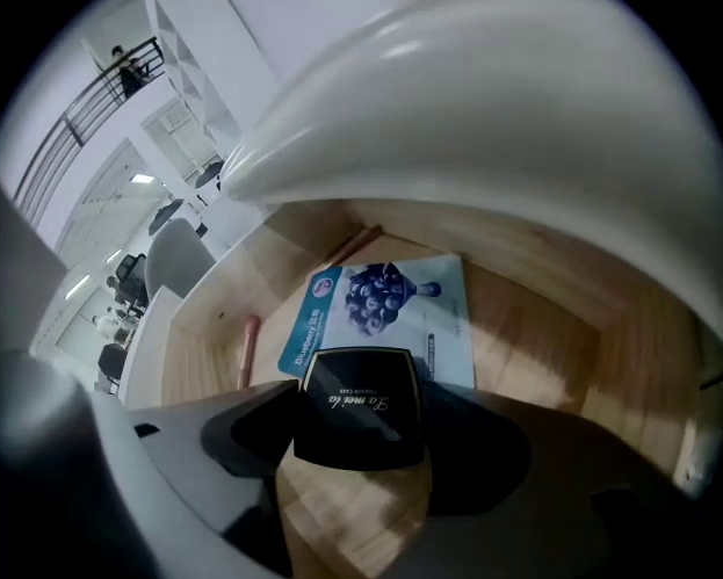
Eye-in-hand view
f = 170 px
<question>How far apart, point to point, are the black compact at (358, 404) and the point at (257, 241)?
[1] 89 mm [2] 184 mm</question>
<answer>2</answer>
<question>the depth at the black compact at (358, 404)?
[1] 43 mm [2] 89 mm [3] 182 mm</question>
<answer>2</answer>
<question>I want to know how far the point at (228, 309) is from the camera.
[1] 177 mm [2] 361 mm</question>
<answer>1</answer>
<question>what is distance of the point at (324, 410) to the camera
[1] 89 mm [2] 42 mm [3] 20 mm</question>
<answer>1</answer>
